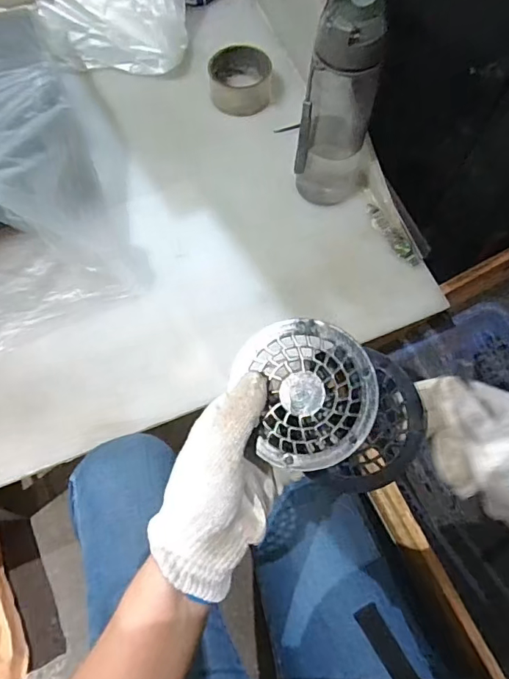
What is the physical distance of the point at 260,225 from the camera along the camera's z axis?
614mm

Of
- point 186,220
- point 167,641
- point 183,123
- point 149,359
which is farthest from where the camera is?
point 183,123

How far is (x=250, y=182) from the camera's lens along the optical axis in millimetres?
642

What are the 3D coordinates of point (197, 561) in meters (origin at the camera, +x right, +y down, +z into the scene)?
(-0.035, 0.134, 0.300)

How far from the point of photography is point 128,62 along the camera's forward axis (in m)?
0.711

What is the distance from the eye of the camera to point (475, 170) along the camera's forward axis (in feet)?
2.241

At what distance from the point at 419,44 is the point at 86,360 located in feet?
1.914

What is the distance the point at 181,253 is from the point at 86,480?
0.285 meters

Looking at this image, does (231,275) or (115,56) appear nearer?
(231,275)

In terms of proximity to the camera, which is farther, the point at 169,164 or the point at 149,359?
the point at 169,164

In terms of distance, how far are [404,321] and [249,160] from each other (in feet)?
0.976

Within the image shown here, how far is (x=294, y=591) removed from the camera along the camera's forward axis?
527 mm

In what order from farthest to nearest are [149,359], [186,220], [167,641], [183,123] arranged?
[183,123], [186,220], [149,359], [167,641]

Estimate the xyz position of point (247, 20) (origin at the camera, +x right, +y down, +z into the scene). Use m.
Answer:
(-0.012, -0.505, 0.771)

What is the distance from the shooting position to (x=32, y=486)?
852 mm

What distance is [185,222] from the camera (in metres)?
0.625

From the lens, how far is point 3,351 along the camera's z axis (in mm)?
547

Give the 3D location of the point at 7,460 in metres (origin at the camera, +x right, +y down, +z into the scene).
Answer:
(-0.252, 0.123, 0.503)

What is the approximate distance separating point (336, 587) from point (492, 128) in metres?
0.581

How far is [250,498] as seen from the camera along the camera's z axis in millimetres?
333

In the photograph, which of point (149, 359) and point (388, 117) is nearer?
point (149, 359)

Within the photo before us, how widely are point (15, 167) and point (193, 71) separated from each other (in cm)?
37.6

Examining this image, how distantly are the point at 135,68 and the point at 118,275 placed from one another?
0.357 m
